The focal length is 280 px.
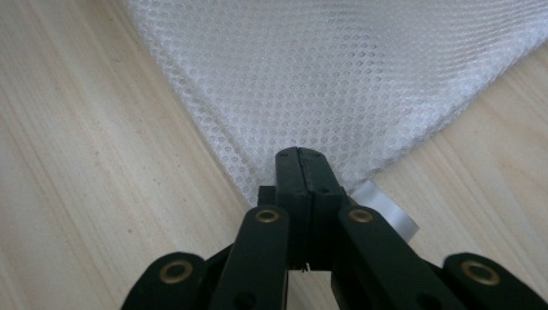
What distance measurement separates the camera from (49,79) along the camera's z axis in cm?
12.2

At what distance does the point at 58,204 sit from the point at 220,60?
8.7cm

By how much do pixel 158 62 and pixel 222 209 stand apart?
0.071 metres

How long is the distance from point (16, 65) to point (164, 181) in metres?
0.085

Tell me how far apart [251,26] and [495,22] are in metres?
0.107

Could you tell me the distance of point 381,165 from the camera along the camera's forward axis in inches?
4.20

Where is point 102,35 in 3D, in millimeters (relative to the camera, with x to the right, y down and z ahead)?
(-78, -54, 127)

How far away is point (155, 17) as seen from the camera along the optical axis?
0.396 ft

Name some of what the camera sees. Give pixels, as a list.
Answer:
- mesh [336,71]

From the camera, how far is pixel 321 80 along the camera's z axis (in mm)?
113

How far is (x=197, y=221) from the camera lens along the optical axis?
4.43 inches

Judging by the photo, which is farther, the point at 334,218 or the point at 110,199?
the point at 110,199

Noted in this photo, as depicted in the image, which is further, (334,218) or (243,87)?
(243,87)

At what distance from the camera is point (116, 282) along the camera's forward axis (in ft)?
0.352

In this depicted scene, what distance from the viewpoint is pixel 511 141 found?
123 mm

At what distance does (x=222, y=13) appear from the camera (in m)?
0.115

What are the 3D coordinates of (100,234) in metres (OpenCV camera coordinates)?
(-0.069, 0.032, 0.110)
